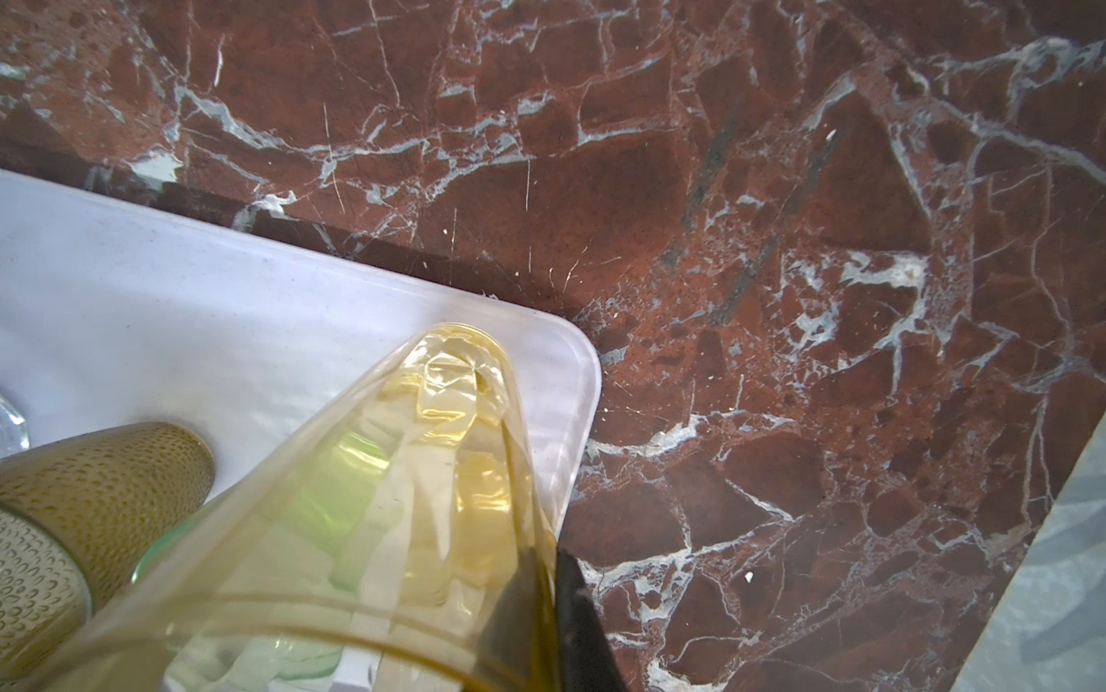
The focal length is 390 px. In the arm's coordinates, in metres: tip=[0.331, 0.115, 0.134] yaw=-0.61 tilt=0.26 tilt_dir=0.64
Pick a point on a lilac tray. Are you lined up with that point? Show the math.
Lilac tray: pixel (178, 312)
Spot straight below the gripper: (524, 397)
Gap right in the picture ~ -0.170 m
Gap up in the picture ~ 0.046 m
Picture right, in the arm's axes = (cos(yaw), sin(yaw)) = (cos(-0.61), sin(-0.61)) = (0.820, -0.573)
Picture up, in the arm's axes = (-sin(yaw), cos(yaw)) = (0.573, 0.820)
Move = gap right * picture right + gap up * picture up = -0.170 * (0.820, -0.573) + 0.046 * (0.573, 0.820) = (-0.113, 0.135) m
Goal = tip + move = (0.331, 0.115) + (-0.113, 0.135) = (0.218, 0.250) m
Distance to move = sqrt((-0.113)**2 + 0.135**2) = 0.176 m
Lined up (within 0.02 m)? 0.176 >= 0.02, so no
